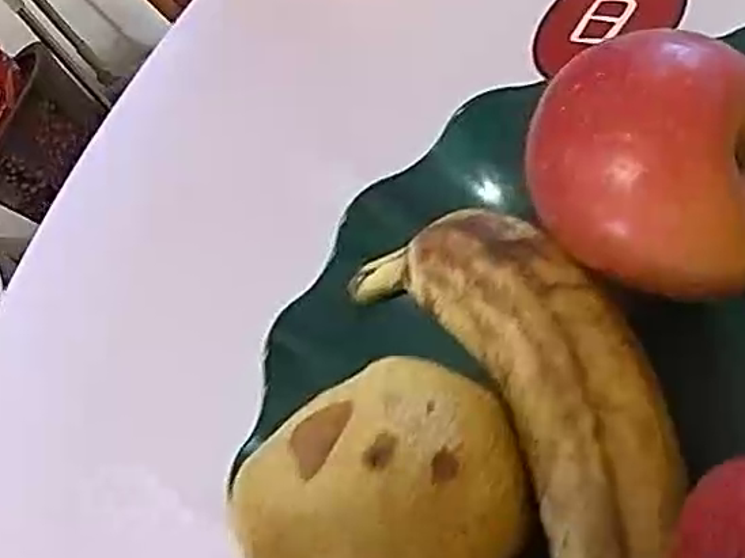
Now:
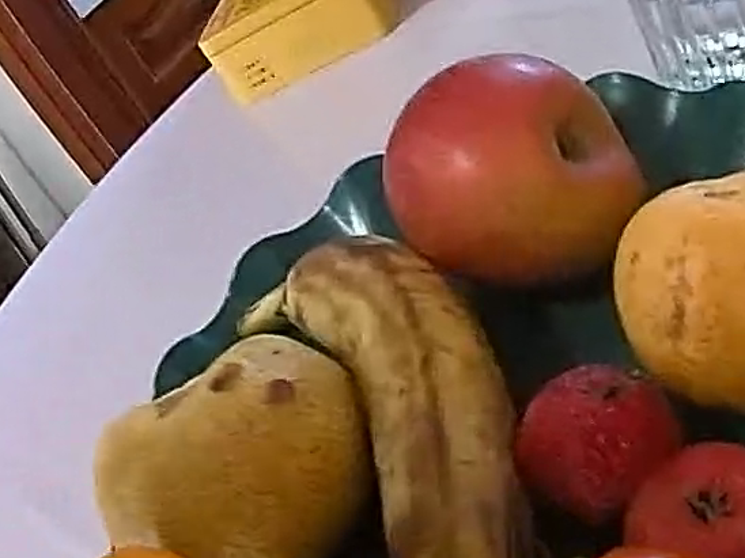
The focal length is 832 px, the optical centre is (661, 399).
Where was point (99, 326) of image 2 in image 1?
[178, 235]
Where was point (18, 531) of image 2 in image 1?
[116, 474]
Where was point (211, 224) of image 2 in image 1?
[294, 120]
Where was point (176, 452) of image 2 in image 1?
[333, 529]
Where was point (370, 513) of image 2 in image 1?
out of view
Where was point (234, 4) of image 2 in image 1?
out of view
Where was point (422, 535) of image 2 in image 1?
out of view
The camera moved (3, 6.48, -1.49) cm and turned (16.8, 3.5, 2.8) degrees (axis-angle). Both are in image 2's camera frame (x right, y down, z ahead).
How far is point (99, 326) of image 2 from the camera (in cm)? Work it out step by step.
Same point in image 1: (178, 235)
Lens distortion: too large to triangulate
Depth ~ 32.1 cm
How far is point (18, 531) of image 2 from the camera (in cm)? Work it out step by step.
Same point in image 1: (116, 474)
Lens distortion: too large to triangulate
Depth ~ 25.8 cm
